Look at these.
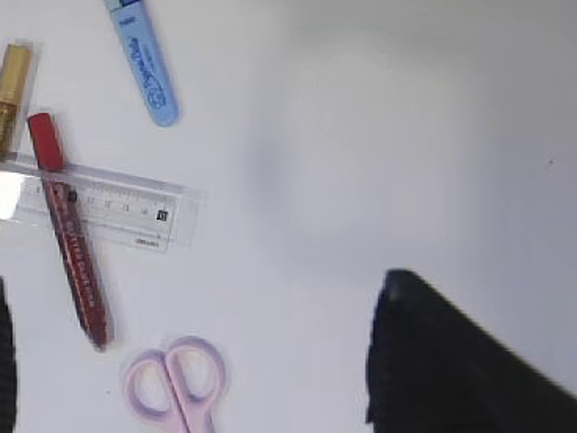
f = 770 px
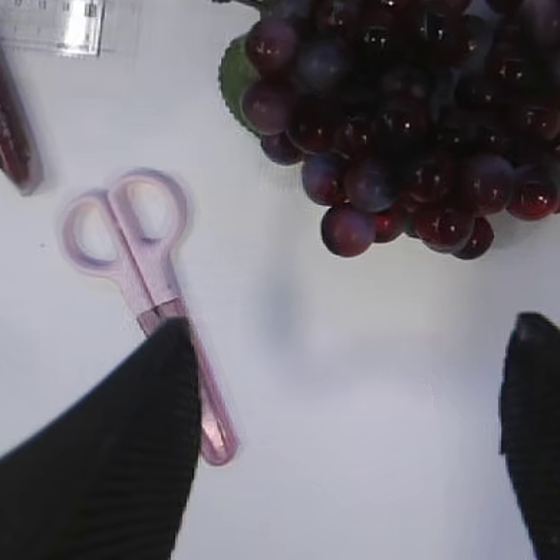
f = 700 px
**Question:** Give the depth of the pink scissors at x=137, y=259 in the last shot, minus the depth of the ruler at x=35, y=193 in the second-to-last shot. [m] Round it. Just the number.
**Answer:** -0.13

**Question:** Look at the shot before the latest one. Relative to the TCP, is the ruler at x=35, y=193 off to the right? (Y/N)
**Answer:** N

